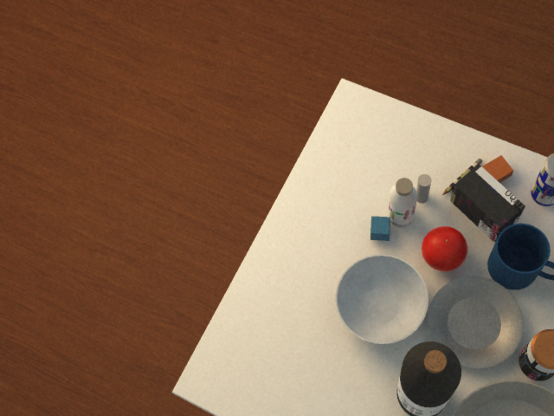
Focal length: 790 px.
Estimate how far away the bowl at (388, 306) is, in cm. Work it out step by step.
Real size: about 16.2 cm
Edges: (349, 267), (414, 331)
Size in the image = sqrt((414 - 349)^2 + (331 - 267)^2) = 91 px
Distance from the camera = focal length * real size / size in the image = 790 * 16.2 / 91 = 140.6 cm
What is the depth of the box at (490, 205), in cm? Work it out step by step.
Real size: about 12.1 cm
Edges: (461, 178), (510, 224)
Size in the image = sqrt((510 - 461)^2 + (224 - 178)^2) = 67 px
Distance from the camera = focal length * real size / size in the image = 790 * 12.1 / 67 = 142.7 cm
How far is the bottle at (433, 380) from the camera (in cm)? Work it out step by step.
Real size: about 8.5 cm
Edges: (400, 373), (457, 386)
Size in the image = sqrt((457 - 400)^2 + (386 - 373)^2) = 58 px
Distance from the camera = focal length * real size / size in the image = 790 * 8.5 / 58 = 115.8 cm
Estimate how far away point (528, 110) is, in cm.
243.2
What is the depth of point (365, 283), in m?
1.464
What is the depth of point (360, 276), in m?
1.458
